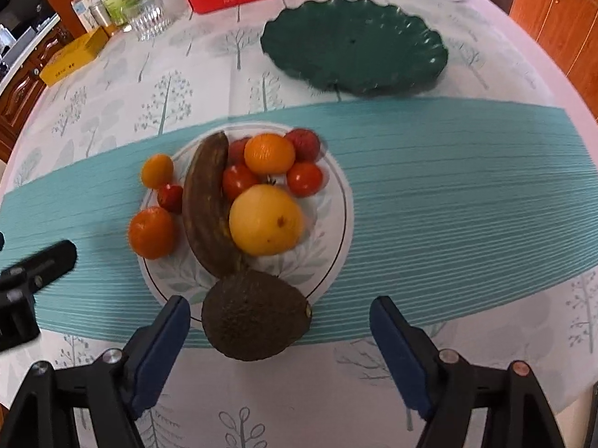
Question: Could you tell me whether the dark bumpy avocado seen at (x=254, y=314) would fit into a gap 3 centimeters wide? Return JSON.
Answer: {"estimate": false}

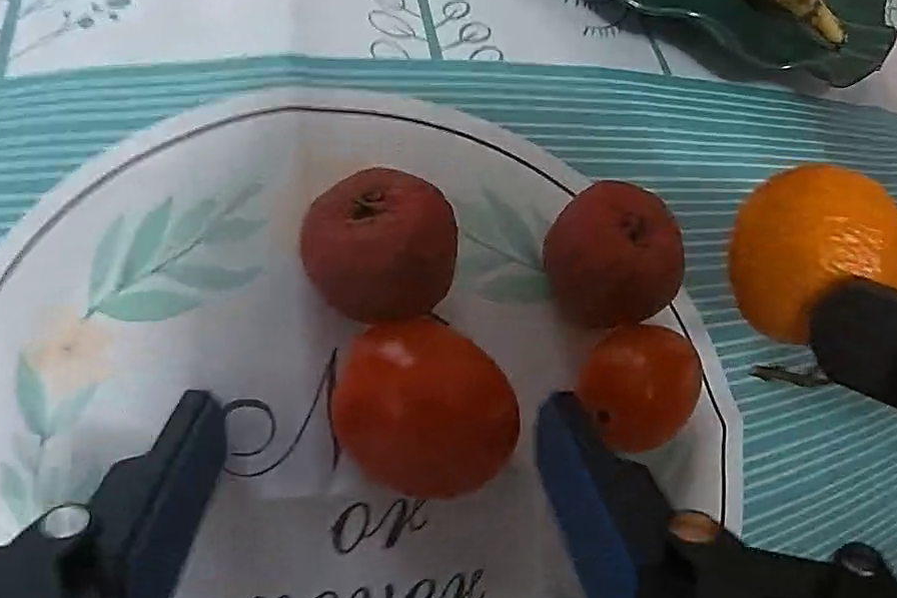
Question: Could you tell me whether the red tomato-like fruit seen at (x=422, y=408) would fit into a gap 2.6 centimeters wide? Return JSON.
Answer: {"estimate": false}

